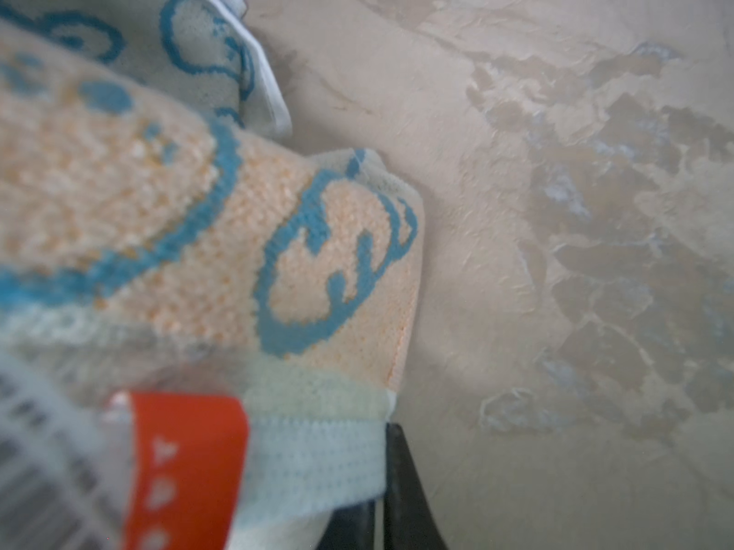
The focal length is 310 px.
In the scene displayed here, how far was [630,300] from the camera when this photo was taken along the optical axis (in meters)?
0.12

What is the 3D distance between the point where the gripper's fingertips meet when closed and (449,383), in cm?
3.3

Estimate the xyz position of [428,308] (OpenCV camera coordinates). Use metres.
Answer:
(0.024, 0.012, 0.119)

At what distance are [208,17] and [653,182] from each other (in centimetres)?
19.7

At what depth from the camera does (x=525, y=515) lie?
0.10 metres

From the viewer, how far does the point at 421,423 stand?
107 millimetres

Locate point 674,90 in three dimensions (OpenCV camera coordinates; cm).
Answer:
(15.1, -8.5, 14.4)

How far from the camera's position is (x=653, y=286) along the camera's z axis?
0.12 meters

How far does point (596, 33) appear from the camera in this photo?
0.522ft

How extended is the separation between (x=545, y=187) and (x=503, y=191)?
0.02 m

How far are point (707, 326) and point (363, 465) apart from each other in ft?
0.44

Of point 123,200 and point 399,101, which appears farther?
point 399,101

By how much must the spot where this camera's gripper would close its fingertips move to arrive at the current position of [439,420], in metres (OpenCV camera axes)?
(0.022, -0.002, 0.012)

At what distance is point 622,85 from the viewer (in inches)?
5.80

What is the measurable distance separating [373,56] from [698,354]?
18.7 centimetres

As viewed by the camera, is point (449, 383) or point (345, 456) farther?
point (449, 383)

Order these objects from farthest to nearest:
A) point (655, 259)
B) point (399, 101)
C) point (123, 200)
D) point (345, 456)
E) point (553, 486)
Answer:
1. point (399, 101)
2. point (655, 259)
3. point (553, 486)
4. point (345, 456)
5. point (123, 200)

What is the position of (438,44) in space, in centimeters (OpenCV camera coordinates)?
(3.8, -11.5, 16.2)

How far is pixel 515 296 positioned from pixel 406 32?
0.14 m

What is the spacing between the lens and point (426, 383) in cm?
11.1

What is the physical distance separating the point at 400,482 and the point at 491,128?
0.463 feet

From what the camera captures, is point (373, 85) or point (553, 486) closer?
point (553, 486)

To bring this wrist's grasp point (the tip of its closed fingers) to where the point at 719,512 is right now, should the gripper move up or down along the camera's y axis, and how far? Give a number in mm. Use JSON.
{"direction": "down", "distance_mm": 21}

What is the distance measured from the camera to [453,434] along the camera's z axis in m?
0.10

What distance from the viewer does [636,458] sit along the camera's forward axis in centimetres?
9.9

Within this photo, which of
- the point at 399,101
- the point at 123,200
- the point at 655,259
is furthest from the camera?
the point at 399,101

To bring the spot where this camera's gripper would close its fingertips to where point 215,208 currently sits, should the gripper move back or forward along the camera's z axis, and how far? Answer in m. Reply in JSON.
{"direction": "back", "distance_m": 0.039}
